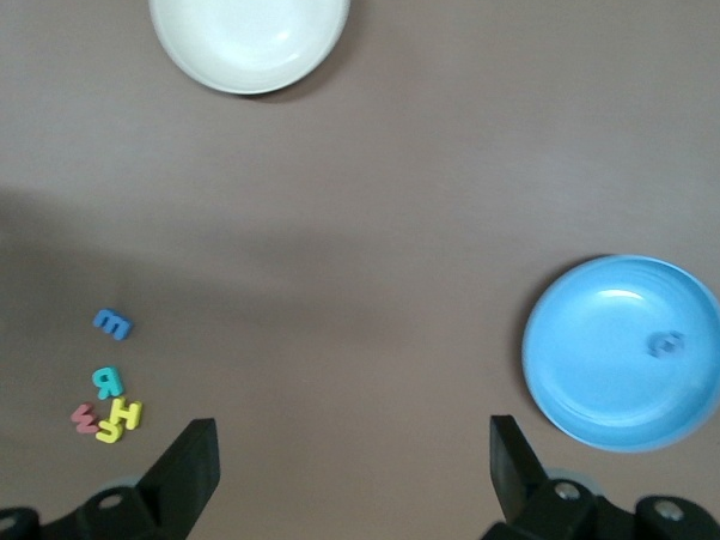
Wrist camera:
The side of the gripper that the blue plate at x=627, y=351 is on is the right.
The gripper's remaining advance to be level with the blue plate at x=627, y=351 is 29.7 cm.
